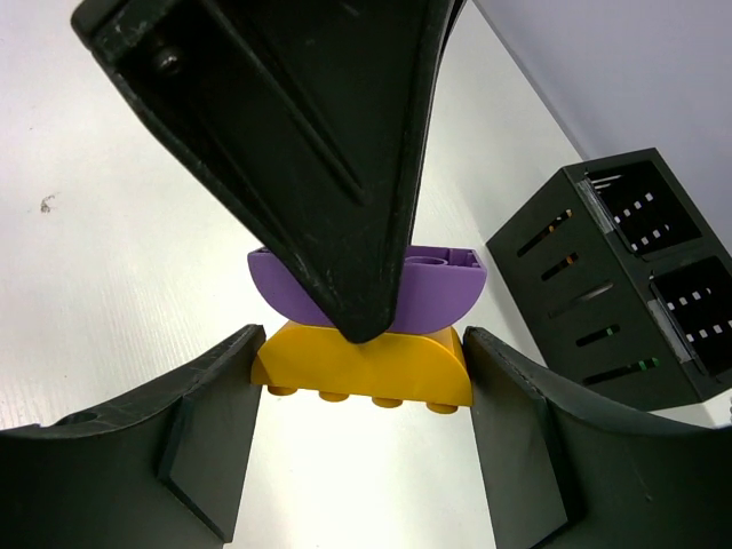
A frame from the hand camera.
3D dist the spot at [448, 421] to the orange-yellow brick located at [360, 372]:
27.7cm
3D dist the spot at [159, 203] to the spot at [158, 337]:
12.3cm
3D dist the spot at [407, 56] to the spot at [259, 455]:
31.3cm
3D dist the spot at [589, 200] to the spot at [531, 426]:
29.8cm
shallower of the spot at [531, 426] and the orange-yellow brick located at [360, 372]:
The spot at [531, 426]
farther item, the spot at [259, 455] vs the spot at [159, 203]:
The spot at [159, 203]
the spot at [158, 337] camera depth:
34.7cm
